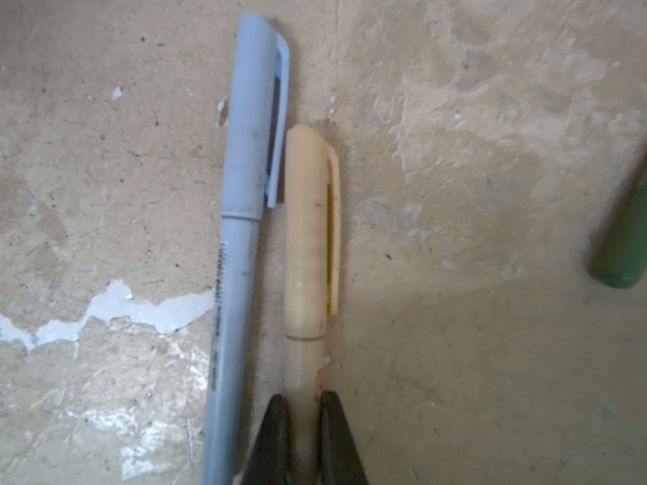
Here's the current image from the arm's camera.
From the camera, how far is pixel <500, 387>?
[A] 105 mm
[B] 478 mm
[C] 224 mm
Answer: A
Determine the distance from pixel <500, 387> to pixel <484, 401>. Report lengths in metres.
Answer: 0.007 m
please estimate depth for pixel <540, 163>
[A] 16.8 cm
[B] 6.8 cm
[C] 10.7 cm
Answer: C
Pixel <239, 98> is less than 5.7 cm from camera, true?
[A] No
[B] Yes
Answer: A
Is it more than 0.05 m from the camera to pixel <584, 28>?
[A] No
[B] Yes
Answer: B
